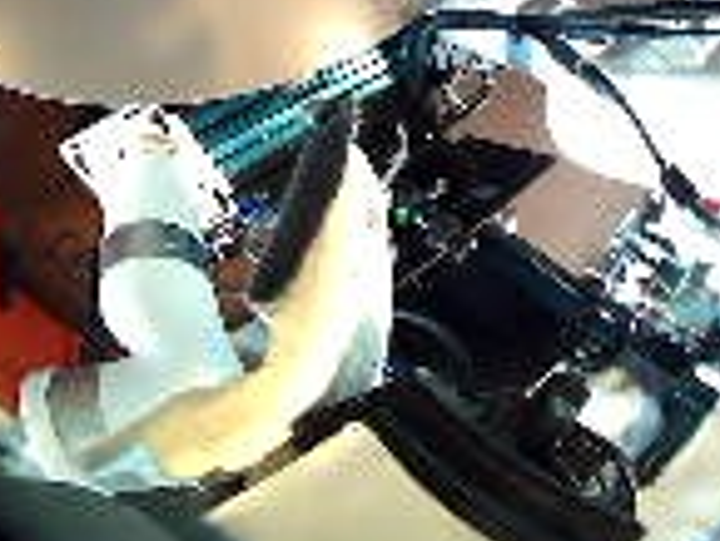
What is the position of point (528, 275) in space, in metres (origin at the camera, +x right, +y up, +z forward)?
(0.317, -0.032, 0.755)

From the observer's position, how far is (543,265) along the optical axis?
2.475 feet

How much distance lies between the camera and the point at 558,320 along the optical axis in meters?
0.693

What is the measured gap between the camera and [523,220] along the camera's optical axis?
2.437m

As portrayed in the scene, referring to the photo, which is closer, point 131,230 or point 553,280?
point 131,230

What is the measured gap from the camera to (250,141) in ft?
1.436

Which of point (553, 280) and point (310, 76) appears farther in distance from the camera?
point (553, 280)

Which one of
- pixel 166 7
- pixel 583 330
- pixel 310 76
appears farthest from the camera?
pixel 583 330

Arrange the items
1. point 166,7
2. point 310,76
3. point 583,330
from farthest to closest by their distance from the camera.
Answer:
point 583,330, point 310,76, point 166,7

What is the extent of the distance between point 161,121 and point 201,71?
0.105 m

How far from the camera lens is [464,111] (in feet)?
1.763

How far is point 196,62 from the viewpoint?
28.1cm

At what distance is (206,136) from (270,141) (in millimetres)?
76

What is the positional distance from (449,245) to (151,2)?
315mm

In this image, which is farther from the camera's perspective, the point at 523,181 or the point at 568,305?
the point at 568,305

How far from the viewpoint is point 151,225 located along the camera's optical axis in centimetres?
32.2

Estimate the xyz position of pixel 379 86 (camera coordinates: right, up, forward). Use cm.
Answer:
(2.1, 22.5, 45.0)

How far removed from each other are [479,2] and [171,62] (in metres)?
0.344

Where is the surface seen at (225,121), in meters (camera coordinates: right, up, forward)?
(-0.154, 0.148, 0.409)

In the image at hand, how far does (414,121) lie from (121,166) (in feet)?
1.215

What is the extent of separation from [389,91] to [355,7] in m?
0.179

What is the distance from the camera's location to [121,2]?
0.730ft

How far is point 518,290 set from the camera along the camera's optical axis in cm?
75.7
